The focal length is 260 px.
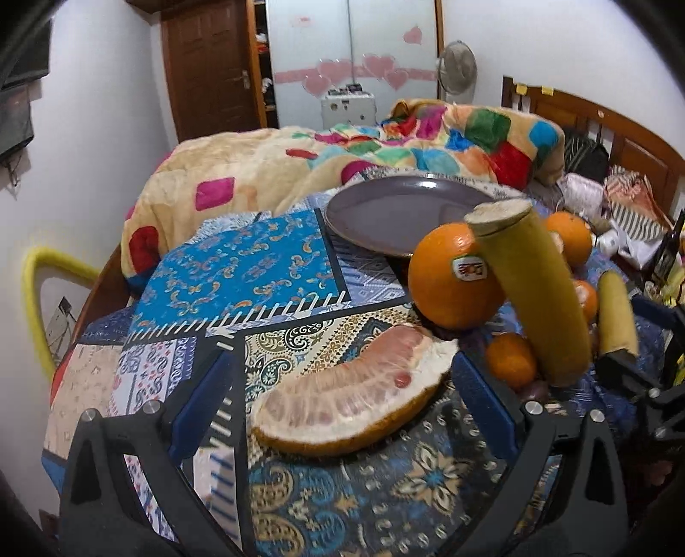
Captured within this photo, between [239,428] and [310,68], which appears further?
[310,68]

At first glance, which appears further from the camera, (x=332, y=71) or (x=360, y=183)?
(x=332, y=71)

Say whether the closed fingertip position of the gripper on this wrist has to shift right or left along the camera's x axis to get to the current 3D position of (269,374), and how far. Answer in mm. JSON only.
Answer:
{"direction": "left", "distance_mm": 45}

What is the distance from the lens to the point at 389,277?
0.674 ft

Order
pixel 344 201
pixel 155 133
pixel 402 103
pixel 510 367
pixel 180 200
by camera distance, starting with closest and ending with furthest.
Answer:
pixel 510 367 < pixel 344 201 < pixel 180 200 < pixel 402 103 < pixel 155 133

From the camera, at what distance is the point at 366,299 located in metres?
0.190

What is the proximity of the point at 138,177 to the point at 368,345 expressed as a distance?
2.129 m

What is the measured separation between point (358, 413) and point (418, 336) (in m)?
0.063

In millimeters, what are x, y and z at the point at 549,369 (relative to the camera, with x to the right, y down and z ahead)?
(111, 50, 103)

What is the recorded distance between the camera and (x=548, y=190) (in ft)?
1.995

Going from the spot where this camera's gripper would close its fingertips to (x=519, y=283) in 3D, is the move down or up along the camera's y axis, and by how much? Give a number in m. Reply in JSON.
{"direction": "up", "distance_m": 0.032}

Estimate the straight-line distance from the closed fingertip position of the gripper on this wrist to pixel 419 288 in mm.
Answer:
54

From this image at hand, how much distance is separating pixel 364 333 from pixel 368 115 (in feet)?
5.688

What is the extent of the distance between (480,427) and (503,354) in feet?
0.162

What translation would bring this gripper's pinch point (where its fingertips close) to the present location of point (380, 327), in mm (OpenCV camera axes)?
(25, -1, 38)

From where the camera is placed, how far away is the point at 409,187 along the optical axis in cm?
31.7

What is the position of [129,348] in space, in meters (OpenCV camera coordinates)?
(-0.182, 0.062, 0.162)

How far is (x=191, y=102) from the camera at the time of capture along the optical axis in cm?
179.9

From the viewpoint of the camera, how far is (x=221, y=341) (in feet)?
0.550

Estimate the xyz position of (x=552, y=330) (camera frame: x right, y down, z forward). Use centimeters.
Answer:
(10.1, 2.6, 9.6)

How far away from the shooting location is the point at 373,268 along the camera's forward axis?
0.712 feet

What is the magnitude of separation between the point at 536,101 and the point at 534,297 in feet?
5.530

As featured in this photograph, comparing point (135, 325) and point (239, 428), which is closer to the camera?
point (239, 428)

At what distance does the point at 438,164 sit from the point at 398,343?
1.816 feet

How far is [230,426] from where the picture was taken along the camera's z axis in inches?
4.66

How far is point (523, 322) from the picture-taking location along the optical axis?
10.8cm

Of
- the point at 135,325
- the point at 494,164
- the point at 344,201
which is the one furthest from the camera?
the point at 494,164
